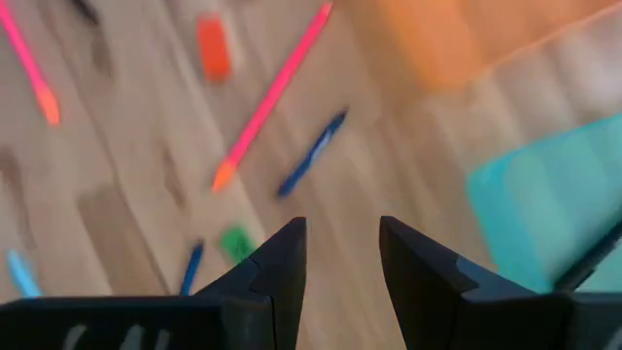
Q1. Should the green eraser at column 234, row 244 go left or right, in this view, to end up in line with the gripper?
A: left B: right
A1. B

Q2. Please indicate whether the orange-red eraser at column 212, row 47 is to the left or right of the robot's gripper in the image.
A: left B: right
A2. A

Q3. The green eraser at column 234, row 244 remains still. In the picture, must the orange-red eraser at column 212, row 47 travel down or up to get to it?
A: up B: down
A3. B

